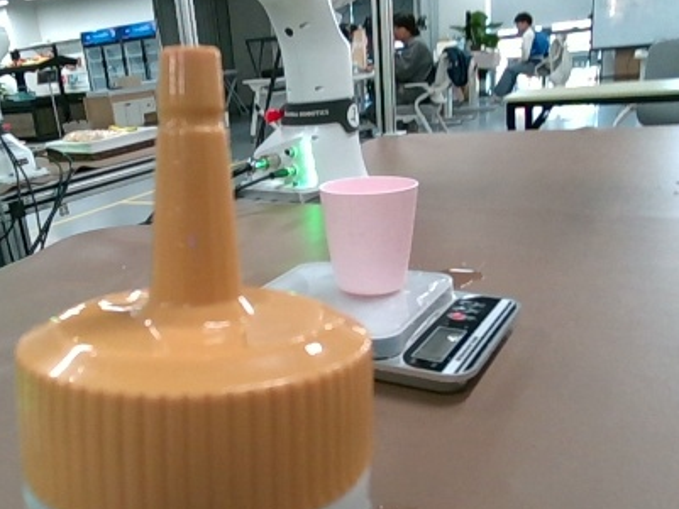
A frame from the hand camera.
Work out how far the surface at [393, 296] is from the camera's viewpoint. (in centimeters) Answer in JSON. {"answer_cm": 51.5}
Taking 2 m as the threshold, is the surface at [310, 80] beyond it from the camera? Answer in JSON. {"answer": false}
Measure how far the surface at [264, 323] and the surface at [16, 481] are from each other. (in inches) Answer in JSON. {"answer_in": 13.7}
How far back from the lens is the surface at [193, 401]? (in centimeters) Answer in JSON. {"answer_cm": 7.8}
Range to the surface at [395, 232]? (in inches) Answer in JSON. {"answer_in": 19.7}
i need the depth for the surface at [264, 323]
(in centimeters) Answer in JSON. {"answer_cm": 9.7}
